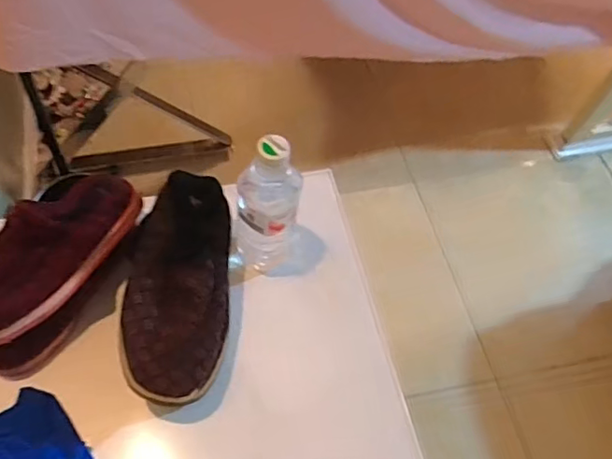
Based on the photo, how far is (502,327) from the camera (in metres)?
1.534

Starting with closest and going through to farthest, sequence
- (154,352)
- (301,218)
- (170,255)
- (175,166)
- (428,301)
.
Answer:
(154,352) < (170,255) < (301,218) < (428,301) < (175,166)

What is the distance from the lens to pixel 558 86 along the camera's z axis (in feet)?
5.750

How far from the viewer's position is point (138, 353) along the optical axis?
0.549m

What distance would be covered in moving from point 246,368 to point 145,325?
0.154 meters

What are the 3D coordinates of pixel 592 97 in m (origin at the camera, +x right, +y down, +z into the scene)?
(0.796, -0.366, 1.688)

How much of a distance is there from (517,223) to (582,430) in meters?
0.557

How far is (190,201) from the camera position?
0.653m

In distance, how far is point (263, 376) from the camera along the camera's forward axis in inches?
26.30

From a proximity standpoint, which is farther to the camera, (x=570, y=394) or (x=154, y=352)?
(x=570, y=394)

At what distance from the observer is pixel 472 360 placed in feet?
4.595

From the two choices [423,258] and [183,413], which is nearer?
[183,413]

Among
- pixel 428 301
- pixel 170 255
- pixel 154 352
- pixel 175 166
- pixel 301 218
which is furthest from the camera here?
pixel 175 166

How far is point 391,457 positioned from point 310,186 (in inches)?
14.55

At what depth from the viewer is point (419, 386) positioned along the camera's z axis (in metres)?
1.450

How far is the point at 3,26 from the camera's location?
0.761 m

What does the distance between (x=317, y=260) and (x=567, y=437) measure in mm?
1065

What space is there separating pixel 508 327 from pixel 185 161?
1047 mm

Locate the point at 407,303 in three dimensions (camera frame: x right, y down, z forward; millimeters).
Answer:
(258, 193, 1494)

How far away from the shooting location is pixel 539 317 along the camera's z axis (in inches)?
59.75

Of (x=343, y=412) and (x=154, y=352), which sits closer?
(x=154, y=352)

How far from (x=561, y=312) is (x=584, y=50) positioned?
69.3 cm

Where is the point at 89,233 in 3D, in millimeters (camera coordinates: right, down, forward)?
(-249, 5, 627)
